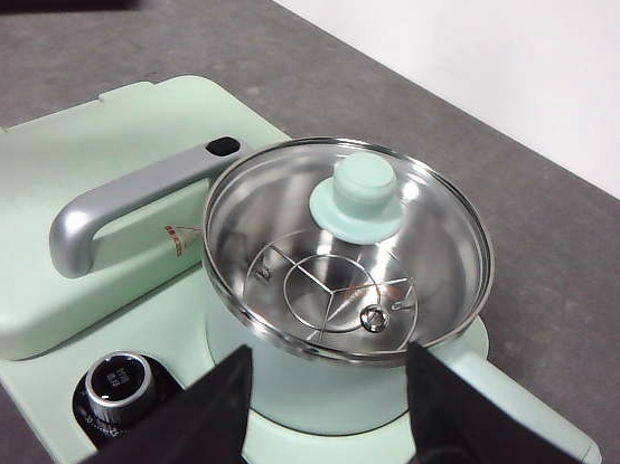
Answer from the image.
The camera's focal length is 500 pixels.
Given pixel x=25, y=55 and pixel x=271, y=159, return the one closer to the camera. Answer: pixel x=271, y=159
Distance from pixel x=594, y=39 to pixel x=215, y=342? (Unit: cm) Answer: 49.6 centimetres
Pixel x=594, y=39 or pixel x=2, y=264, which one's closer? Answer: pixel x=2, y=264
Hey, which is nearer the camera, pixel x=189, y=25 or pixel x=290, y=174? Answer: pixel x=290, y=174
